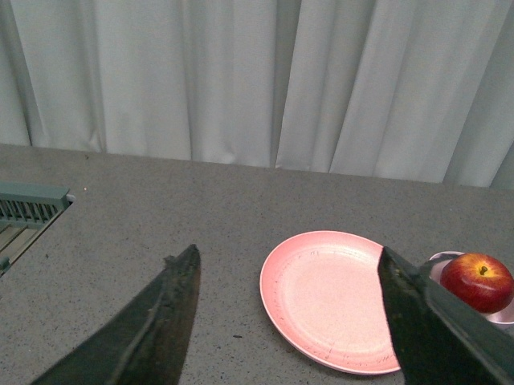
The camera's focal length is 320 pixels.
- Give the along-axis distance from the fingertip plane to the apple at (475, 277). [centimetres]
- about 21.9 centimetres
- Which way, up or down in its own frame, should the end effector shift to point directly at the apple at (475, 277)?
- down
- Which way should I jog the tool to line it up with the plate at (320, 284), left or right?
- right
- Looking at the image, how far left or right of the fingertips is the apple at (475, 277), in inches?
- 10.6 inches right
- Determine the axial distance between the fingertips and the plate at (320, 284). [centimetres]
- about 25.1 centimetres
